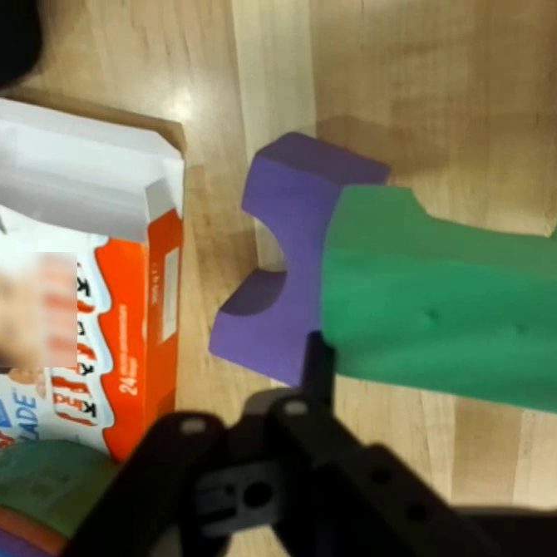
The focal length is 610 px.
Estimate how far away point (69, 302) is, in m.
0.230
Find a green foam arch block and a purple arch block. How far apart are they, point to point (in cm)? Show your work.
Green foam arch block: pixel (490, 316), depth ≈ 13.5 cm
Purple arch block: pixel (292, 240), depth ≈ 19.0 cm
Gap across the image ≈ 5.5 cm
Depth gap = 19.0 - 13.5 = 5.5 cm
Distance = √(gap across the image² + depth gap²) = √(5.5² + 5.5²) = 7.8 cm
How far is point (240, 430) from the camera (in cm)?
12.0
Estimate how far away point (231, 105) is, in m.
0.218
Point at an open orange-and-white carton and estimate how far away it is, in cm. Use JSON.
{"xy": [150, 308], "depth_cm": 22.9}
